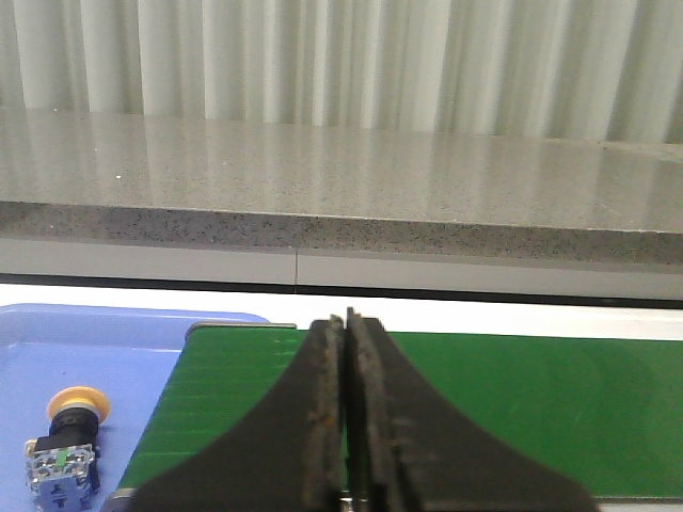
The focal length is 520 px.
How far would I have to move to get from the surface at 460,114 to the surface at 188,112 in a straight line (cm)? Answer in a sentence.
Measured point to point, the surface at 460,114 and the surface at 188,112 are 58.3 cm apart.
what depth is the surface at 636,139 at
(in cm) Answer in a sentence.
Relative to the camera, the surface at 636,139 sits at a depth of 109.8 cm.
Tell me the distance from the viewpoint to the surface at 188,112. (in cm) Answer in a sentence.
The distance from the camera to the surface at 188,112 is 113.8 cm.
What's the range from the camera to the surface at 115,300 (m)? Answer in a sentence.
From the lens, the surface at 115,300 is about 0.563 m away.
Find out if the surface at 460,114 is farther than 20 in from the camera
yes
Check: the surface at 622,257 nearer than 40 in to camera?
yes
